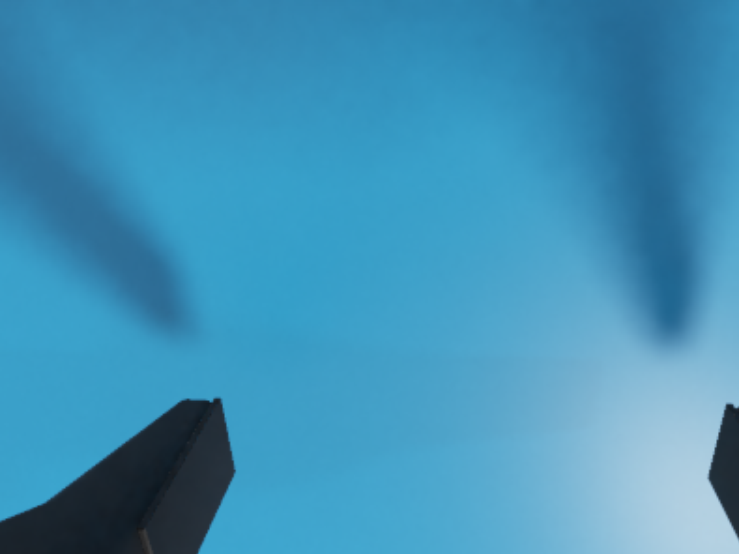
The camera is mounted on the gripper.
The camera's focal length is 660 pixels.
<question>Which is nearer to the fingertips of the gripper, the tray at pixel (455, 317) or the spot at pixel (154, 274)?
Options: the spot at pixel (154, 274) | the tray</question>
<answer>the tray</answer>
<question>How far are you from the spot at pixel (347, 262)? Measure from the fingertips.
Options: 1.3 centimetres | 3.7 centimetres | 2.6 centimetres | 1.9 centimetres</question>
<answer>3.7 centimetres</answer>
